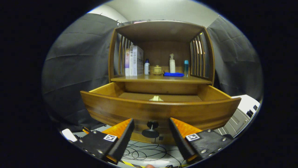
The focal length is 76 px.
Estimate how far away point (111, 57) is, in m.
0.35
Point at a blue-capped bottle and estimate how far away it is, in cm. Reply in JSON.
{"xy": [186, 68], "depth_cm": 52.7}
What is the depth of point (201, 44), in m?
0.32
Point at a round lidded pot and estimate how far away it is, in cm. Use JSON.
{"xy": [156, 70], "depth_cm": 54.1}
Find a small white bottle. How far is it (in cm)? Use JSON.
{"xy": [146, 67], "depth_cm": 54.4}
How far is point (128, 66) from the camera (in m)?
0.52
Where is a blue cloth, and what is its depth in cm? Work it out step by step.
Location: (173, 74)
Endpoints: (163, 73), (184, 75)
Apparent span = sqrt((184 - 163)^2 + (75 - 73)^2) = 21 px
True span ≈ 13.9 cm
Depth = focal length * true span / apparent span = 76 * 13.9 / 21 = 50.3 cm
